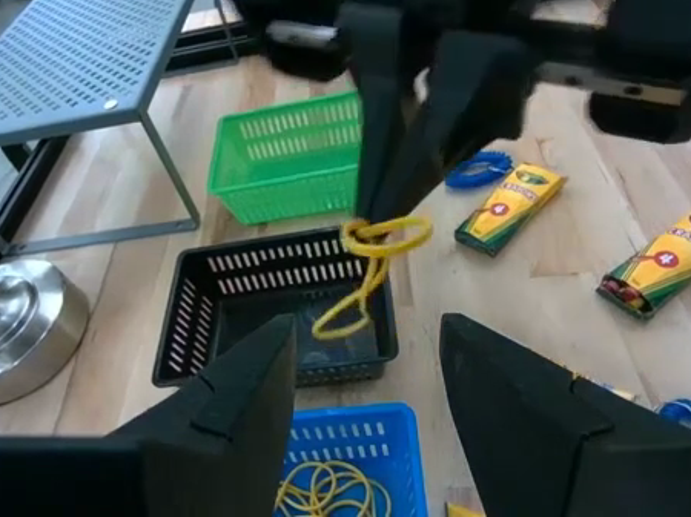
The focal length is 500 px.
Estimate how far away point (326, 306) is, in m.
0.385
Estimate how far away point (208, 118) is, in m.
0.598
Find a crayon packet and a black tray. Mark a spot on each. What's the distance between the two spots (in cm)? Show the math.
Crayon packet: at (644, 284), depth ≈ 32.5 cm
Black tray: at (247, 281), depth ≈ 39.3 cm
Difference across the image ≈ 27.1 cm
Depth difference = 39.3 - 32.5 = 6.8 cm
Distance = sqrt(difference across the image^2 + depth difference^2) = sqrt(27.1^2 + 6.8^2) = 27.9 cm
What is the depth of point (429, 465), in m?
0.296
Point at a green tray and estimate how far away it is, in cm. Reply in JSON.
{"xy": [284, 157], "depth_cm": 50.8}
